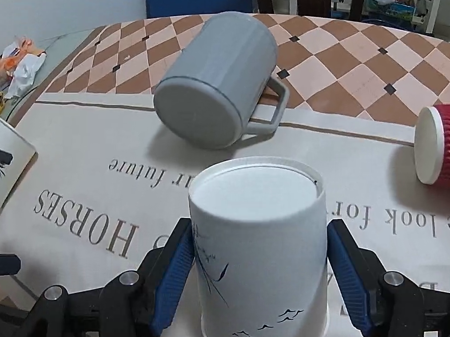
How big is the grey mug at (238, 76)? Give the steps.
Physical size ≈ 12.4 cm
Edge pixels: (190, 142), (271, 33)
Apparent size = √((271 − 190)² + (142 − 33)²) = 136 px
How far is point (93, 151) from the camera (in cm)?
25.9
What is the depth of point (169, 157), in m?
0.245
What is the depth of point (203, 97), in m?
0.189
